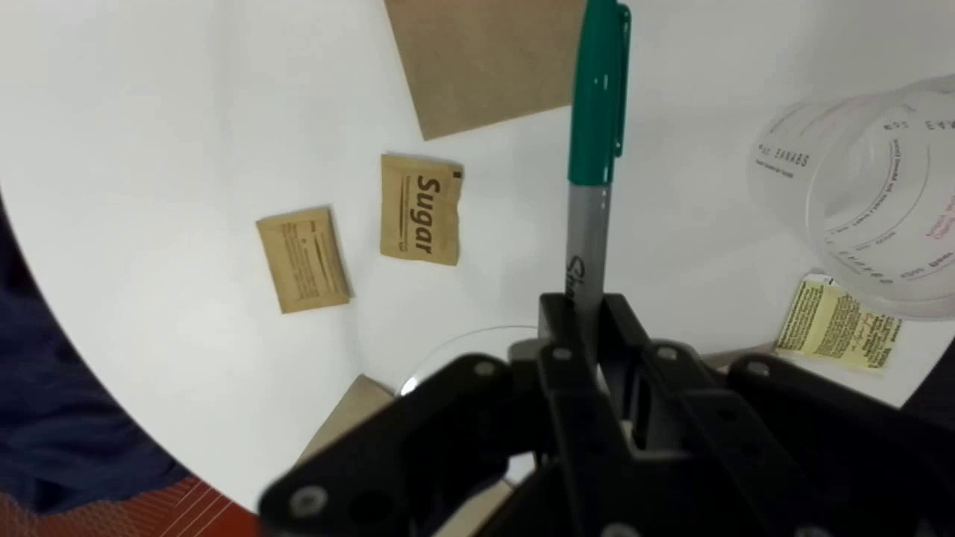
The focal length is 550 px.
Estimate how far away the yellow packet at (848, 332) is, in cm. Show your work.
Physical span ≈ 6.6 cm
Endpoints: (790, 309), (891, 349)
Span in the image = √((891 - 790)² + (349 - 309)²) = 109 px
Depth = focal length × physical span / span in the image = 550 × 6.6 / 109 = 33.3 cm
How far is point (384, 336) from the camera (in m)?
0.355
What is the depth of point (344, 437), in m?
0.099
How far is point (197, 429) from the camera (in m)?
0.394
